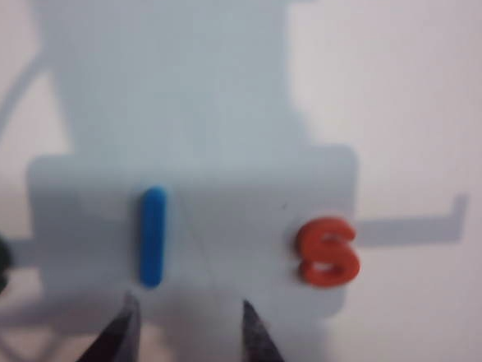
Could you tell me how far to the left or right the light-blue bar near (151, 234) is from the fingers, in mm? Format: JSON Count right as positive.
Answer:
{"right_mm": -15}
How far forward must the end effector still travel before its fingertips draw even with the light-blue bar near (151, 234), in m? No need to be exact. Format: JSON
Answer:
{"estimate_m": 0.03}
